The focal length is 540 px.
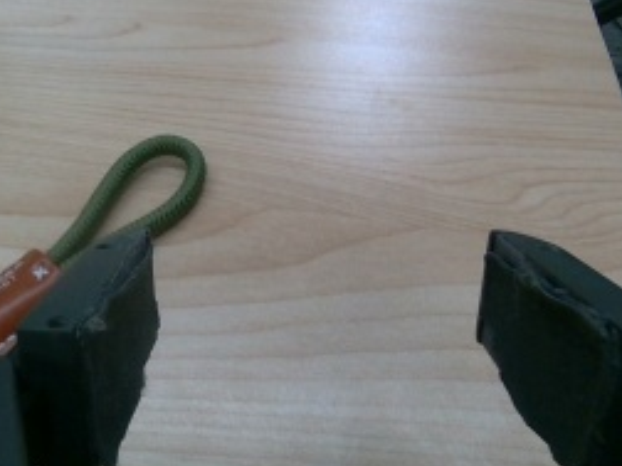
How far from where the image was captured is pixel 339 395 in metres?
0.153

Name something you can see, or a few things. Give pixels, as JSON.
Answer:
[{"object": "green cord keychain", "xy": [124, 205]}]

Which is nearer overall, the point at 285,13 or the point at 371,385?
the point at 371,385

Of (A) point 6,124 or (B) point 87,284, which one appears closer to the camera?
(B) point 87,284

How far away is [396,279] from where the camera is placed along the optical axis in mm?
176

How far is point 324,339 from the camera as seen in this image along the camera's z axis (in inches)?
6.39

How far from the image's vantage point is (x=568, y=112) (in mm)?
229

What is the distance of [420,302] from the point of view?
0.172m

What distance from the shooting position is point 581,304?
0.250 ft

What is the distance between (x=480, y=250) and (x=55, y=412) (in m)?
0.150

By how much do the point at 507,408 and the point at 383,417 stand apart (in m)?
0.036

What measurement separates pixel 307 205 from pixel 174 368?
73 millimetres

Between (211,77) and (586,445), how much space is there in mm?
195

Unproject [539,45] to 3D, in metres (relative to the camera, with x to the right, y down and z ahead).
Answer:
(0.104, -0.086, 0.254)

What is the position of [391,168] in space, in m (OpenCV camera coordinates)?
(0.030, -0.024, 0.203)

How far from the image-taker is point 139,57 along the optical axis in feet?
0.752

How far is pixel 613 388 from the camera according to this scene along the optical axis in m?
0.070

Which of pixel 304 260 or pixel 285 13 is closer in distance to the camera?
pixel 304 260
